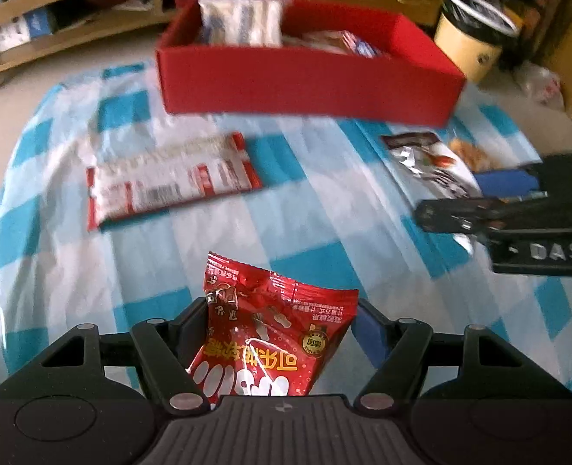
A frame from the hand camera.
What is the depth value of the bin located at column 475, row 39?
68.6 centimetres
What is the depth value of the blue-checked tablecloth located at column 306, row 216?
23.6 centimetres
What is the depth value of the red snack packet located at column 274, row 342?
13.6 centimetres
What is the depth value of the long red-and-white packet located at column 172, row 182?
22.5 centimetres
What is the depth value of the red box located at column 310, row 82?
25.5 centimetres
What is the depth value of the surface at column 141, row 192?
21.7 centimetres
